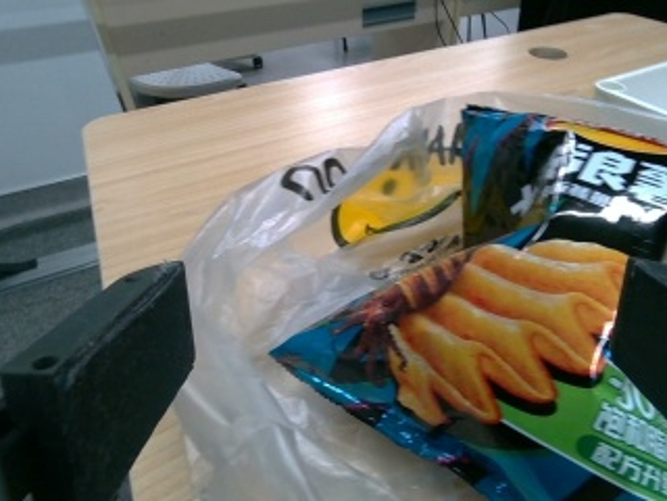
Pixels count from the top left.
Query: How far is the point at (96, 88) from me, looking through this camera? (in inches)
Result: 52.2 inches
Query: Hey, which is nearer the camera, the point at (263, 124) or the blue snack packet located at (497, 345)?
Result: the blue snack packet located at (497, 345)
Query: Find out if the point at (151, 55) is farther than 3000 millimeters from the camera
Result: no
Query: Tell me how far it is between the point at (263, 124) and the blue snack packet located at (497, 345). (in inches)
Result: 14.2 inches
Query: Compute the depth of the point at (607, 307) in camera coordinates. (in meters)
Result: 0.133 meters
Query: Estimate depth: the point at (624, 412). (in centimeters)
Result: 12.9 centimeters
